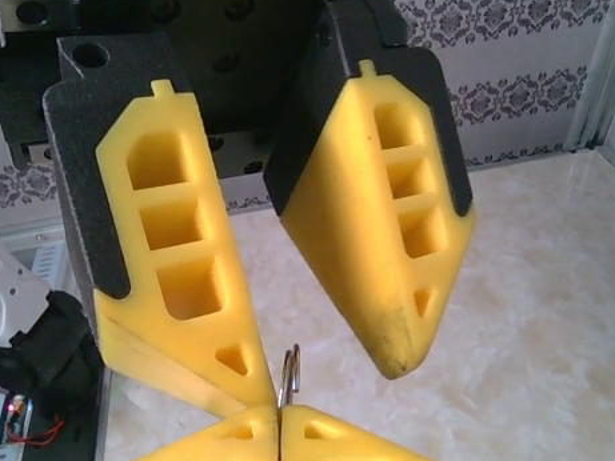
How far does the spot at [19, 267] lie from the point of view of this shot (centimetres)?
About 44.4 centimetres

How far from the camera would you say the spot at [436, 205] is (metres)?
About 0.119 metres

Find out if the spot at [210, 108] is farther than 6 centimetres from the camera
Yes

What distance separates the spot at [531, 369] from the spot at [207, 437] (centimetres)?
About 54.1 centimetres

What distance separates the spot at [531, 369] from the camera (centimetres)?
About 54.6 centimetres

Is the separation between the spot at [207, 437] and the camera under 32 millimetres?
No

